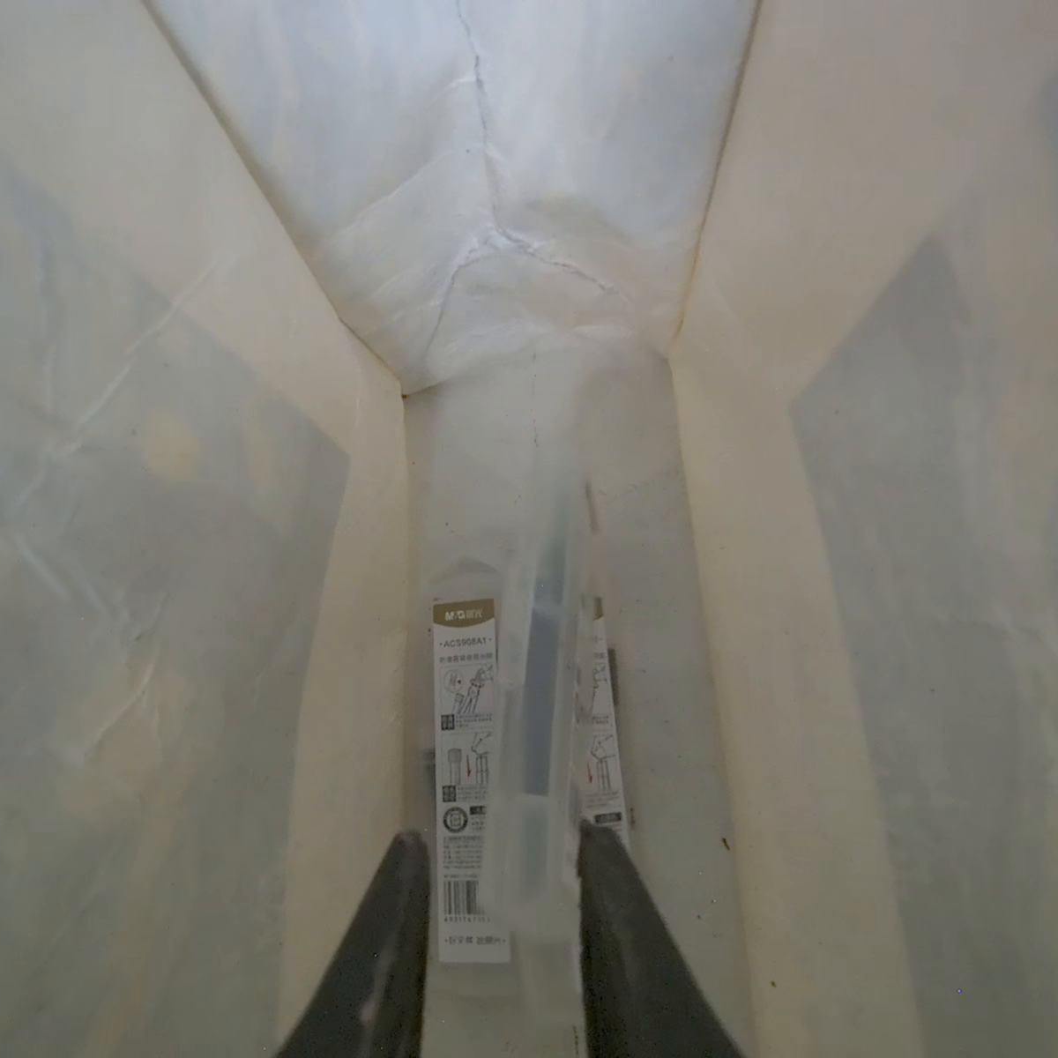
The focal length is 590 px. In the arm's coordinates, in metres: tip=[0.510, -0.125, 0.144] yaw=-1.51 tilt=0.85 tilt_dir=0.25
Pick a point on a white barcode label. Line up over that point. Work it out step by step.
White barcode label: pixel (464, 622)
Spot straight below the gripper: (569, 813)
Gap right in the image ≈ -0.036 m
Gap up in the image ≈ 0.060 m
Image right, in the arm's axes = (cos(yaw), sin(yaw)) = (cos(-1.51), sin(-1.51)) = (0.061, -0.998)
Image up, in the arm's axes = (-sin(yaw), cos(yaw)) = (0.998, 0.061)
Move = gap right * image right + gap up * image up = -0.036 * (0.061, -0.998) + 0.060 * (0.998, 0.061) = (0.058, 0.040) m
New position = tip + move = (0.510, -0.125) + (0.058, 0.040) = (0.568, -0.085) m
Length of the move = sqrt(0.058^2 + 0.040^2) = 0.070 m
Lined up before moving (within 0.02 m)? 0.070 >= 0.02, so no
